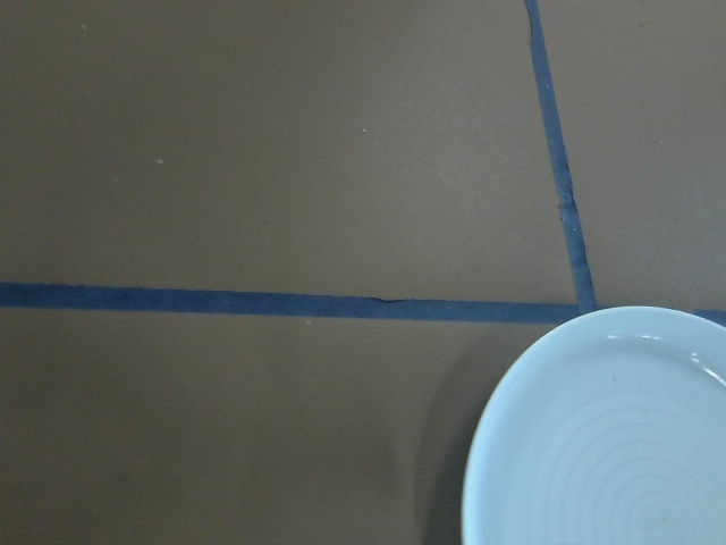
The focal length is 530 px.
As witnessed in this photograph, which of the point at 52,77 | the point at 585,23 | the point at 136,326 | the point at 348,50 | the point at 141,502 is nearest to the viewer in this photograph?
the point at 141,502

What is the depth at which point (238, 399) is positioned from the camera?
0.218 metres

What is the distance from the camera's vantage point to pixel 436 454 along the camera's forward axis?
0.743ft

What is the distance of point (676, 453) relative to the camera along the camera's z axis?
0.238 metres

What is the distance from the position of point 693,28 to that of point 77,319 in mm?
396

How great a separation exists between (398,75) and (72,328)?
0.204 m

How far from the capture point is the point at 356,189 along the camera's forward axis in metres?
0.262

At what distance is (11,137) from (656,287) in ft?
1.050

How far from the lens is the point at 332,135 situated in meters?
0.269

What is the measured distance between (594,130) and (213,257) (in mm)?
220

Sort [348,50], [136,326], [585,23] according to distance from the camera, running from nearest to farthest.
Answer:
1. [136,326]
2. [348,50]
3. [585,23]

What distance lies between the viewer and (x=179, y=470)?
0.205 meters

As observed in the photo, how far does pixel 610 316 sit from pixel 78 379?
0.756 feet

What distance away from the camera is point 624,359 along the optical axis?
24.6 centimetres

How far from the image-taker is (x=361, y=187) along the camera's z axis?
0.262 metres

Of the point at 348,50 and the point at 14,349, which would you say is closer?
the point at 14,349

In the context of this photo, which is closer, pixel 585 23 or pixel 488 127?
pixel 488 127

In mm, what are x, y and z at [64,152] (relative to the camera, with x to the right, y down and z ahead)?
(-138, -56, 242)

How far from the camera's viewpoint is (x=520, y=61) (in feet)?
1.004

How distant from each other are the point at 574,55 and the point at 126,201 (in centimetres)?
26.5

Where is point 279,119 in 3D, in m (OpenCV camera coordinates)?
(-0.042, -0.079, 0.267)

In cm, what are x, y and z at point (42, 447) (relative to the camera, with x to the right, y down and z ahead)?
(-12.2, 6.5, 20.0)
